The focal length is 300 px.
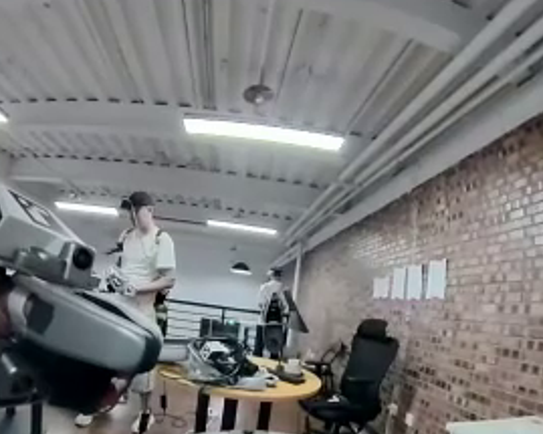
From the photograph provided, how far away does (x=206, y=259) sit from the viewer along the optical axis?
5.066m

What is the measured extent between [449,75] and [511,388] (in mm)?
1724

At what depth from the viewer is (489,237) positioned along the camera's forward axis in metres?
1.699

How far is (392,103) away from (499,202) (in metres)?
1.287

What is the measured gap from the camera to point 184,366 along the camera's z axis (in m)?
1.362

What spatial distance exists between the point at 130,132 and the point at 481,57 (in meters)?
2.903

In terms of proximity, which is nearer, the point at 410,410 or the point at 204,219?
the point at 410,410

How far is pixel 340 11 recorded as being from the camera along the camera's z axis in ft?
4.905

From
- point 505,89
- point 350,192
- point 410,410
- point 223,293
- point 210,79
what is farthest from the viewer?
point 223,293

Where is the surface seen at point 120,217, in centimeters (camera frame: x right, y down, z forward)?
(-264.8, -7.4, 504.1)

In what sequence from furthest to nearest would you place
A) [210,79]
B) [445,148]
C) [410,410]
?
[210,79]
[445,148]
[410,410]

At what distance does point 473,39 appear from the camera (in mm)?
1365

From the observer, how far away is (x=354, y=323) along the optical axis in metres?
3.321

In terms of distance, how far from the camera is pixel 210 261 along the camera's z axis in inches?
199.43

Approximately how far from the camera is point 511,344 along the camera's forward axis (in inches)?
51.87

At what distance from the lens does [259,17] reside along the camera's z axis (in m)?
1.922

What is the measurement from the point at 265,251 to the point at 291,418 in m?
2.996

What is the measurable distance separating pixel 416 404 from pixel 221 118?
2.519 m

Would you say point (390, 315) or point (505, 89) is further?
point (390, 315)

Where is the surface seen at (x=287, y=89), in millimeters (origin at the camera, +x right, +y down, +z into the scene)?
(143, -1090, 2613)

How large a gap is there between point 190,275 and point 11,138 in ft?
11.477

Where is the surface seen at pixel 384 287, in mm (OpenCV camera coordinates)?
(1116, 660, 2852)
